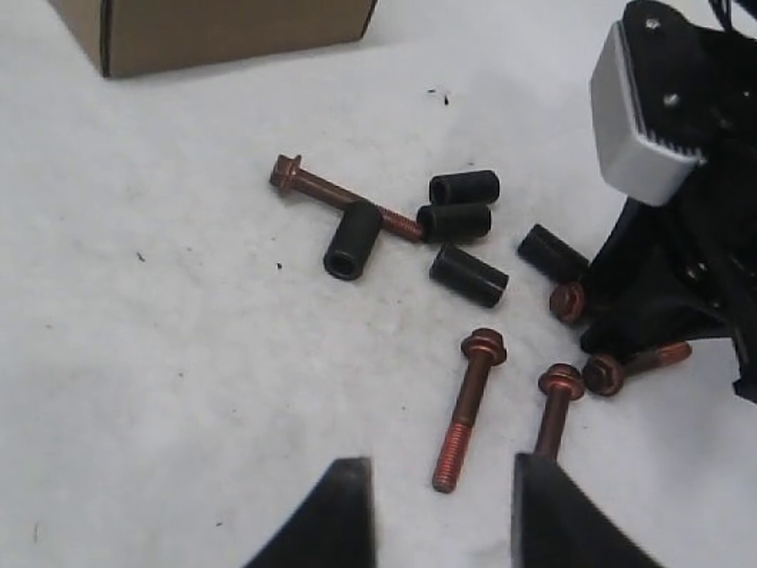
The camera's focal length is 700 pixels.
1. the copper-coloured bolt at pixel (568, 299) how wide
~1.8 centimetres
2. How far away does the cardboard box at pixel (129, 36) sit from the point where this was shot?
~29.7 centimetres
